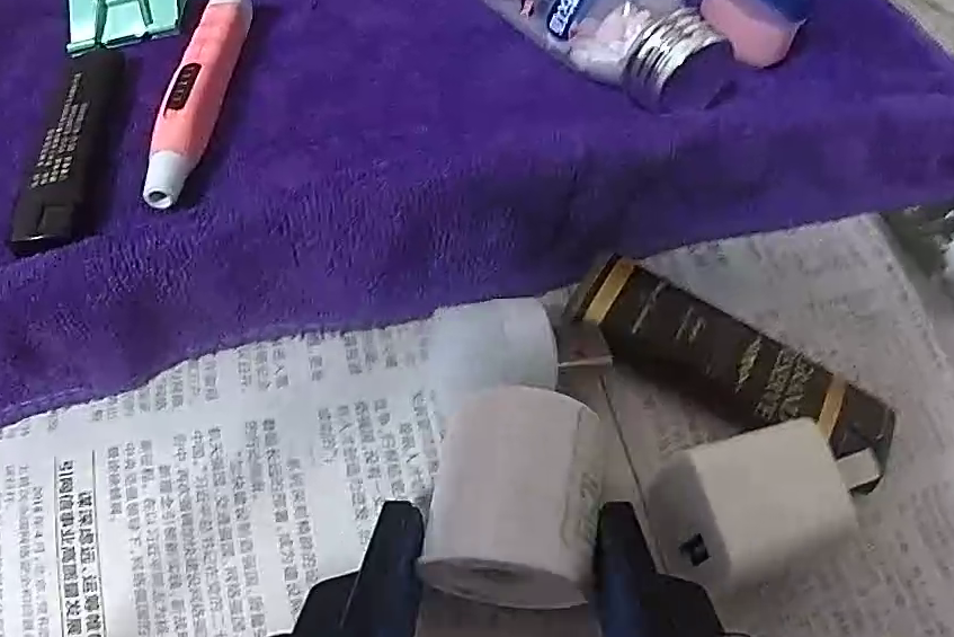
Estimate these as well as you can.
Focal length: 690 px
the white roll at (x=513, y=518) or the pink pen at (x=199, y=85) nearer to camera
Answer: the white roll
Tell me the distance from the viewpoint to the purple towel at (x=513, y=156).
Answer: 12.8 cm
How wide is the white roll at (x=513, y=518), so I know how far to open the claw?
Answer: 2.6 cm
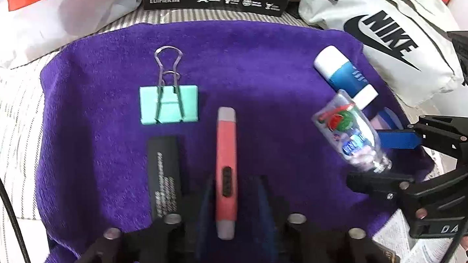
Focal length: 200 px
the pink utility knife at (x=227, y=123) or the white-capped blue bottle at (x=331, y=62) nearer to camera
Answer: the pink utility knife
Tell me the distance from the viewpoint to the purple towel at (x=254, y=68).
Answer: 19.0 cm
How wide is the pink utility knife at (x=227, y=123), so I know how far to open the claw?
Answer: 1.2 cm
